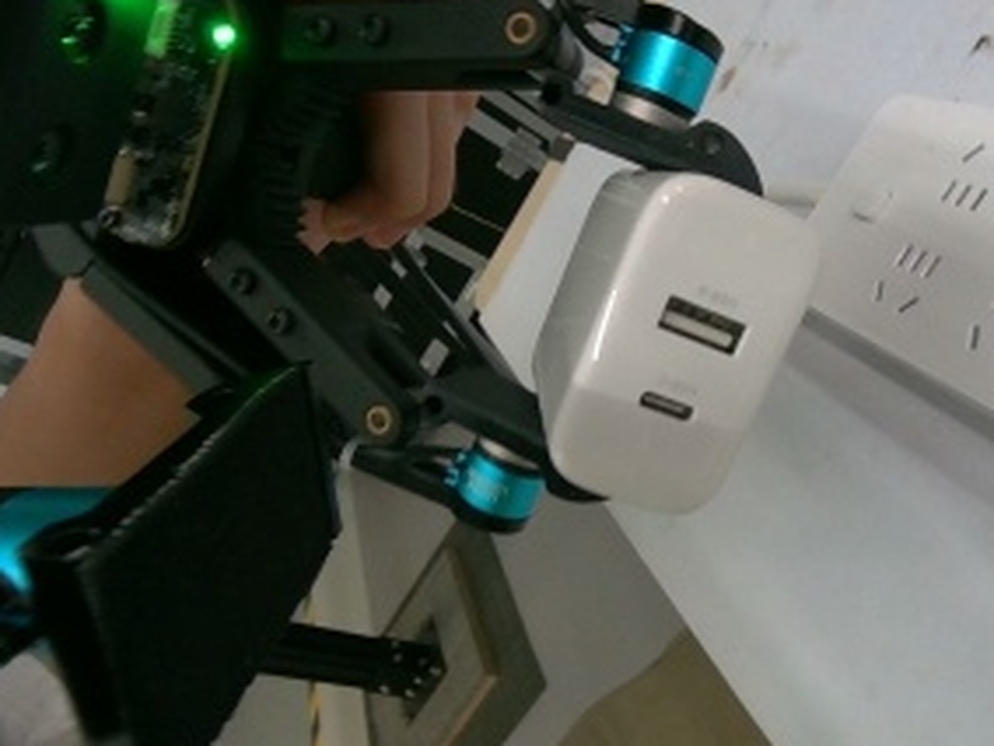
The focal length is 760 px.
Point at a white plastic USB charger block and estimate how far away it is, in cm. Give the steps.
Pixel: (684, 285)
Edge pixels: (600, 493), (728, 186)
Size in pixels = √((728 − 600)² + (493 − 186)²) = 333 px
Real size ≈ 4.8 cm
Distance from the camera = focal length × real size ÷ size in pixels = 760 × 4.8 ÷ 333 = 11.0 cm
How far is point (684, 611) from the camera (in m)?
0.312
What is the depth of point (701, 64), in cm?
12.3
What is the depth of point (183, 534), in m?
0.067
